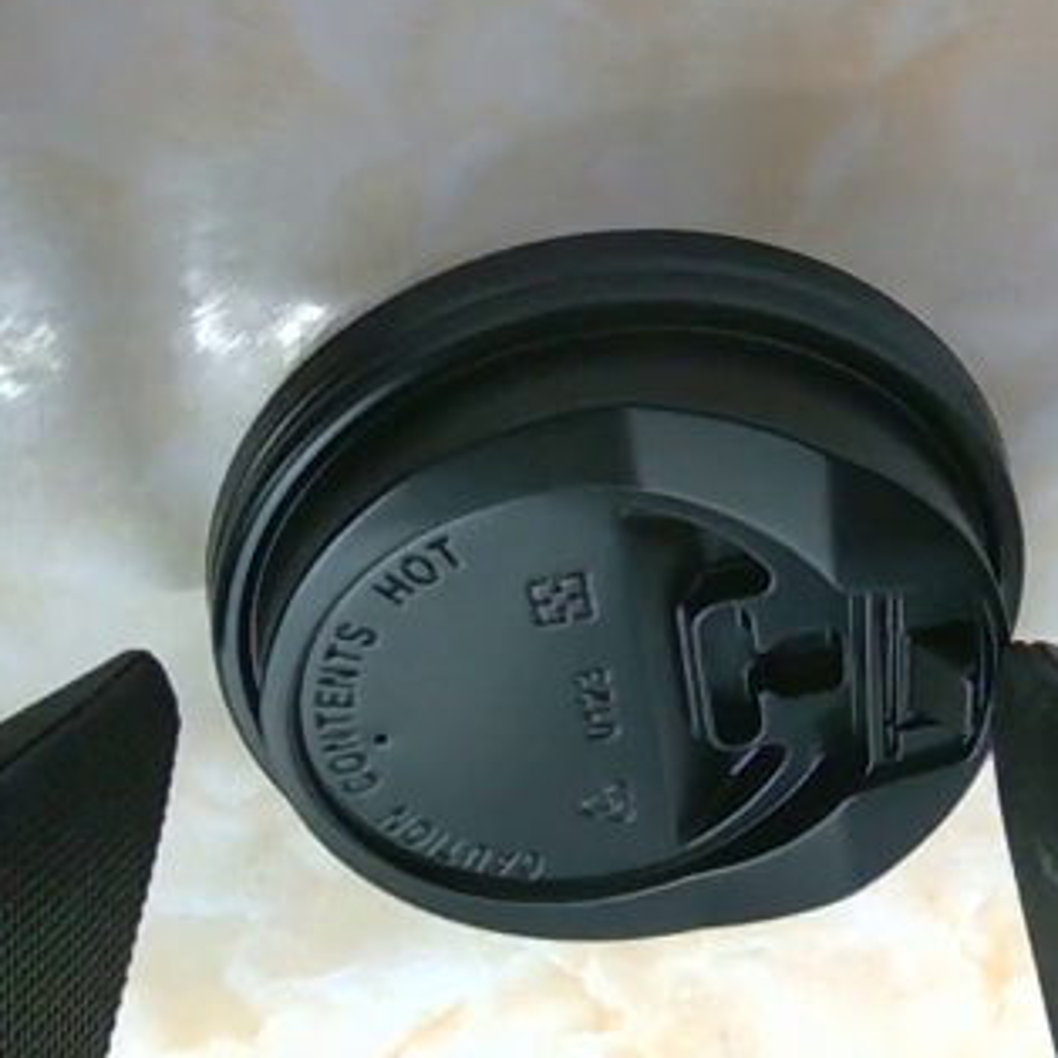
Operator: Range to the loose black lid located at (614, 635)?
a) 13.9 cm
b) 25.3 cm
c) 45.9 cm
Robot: a
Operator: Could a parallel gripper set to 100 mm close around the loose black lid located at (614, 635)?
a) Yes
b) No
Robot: a
